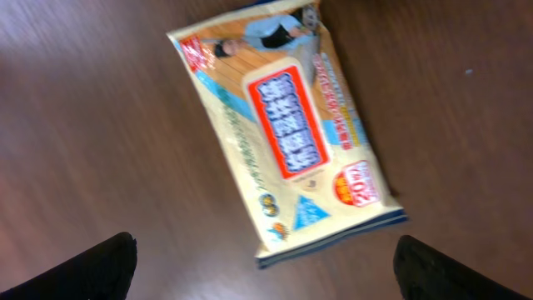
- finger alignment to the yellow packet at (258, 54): 0.5 cm to the left / 5.0 cm up
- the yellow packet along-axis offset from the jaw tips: 15.7 cm
